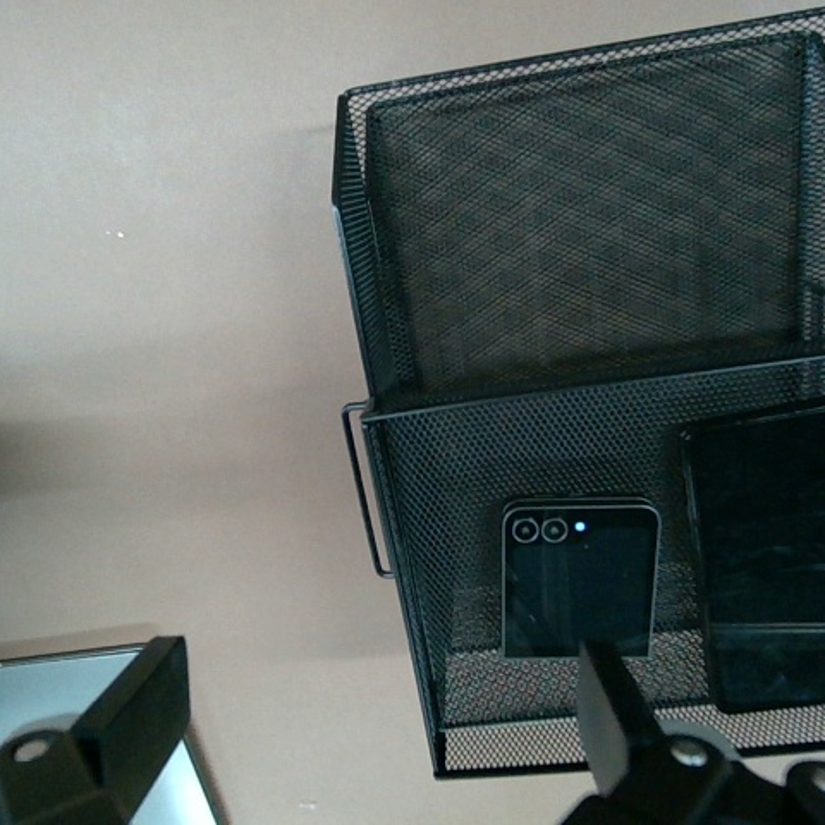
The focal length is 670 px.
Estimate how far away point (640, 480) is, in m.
0.305
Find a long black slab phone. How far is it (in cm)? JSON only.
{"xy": [774, 557], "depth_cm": 30.2}
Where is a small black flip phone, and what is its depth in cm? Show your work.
Position in the image: (574, 578)
Edge pixels: (502, 579), (655, 579)
Size in the image = 655 - 502 = 153 px
Real size ≈ 7.1 cm
Depth = focal length × real size / size in the image = 670 × 7.1 / 153 = 31.1 cm
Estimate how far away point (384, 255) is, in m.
0.399
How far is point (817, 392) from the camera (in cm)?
28.6
